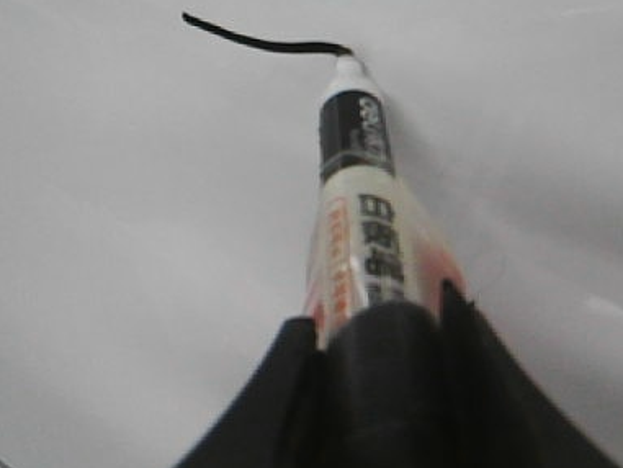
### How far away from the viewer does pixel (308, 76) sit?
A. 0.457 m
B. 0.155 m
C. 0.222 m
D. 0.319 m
C

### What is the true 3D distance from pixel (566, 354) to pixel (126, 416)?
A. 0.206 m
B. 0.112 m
A

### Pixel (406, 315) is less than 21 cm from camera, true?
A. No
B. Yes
B

